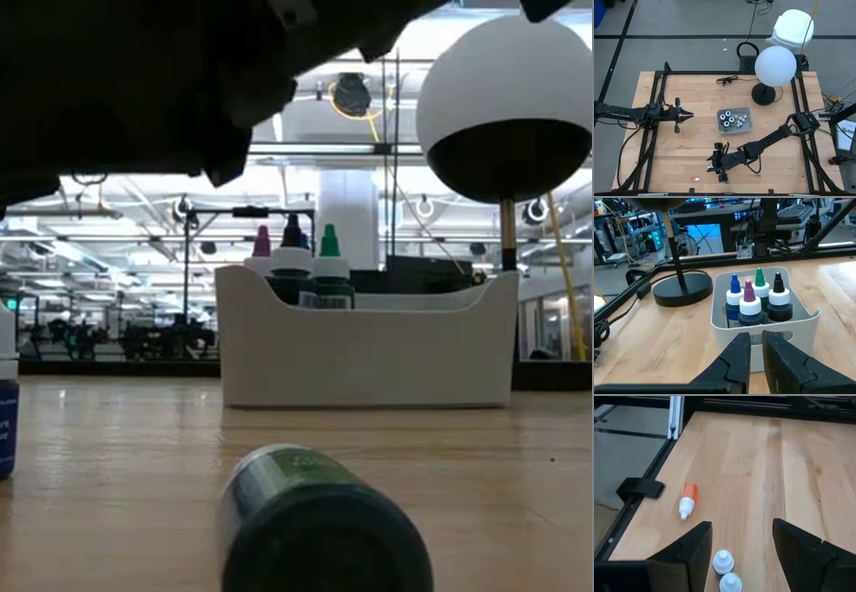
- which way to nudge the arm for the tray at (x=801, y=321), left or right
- right
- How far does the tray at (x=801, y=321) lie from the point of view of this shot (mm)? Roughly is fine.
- 249 mm
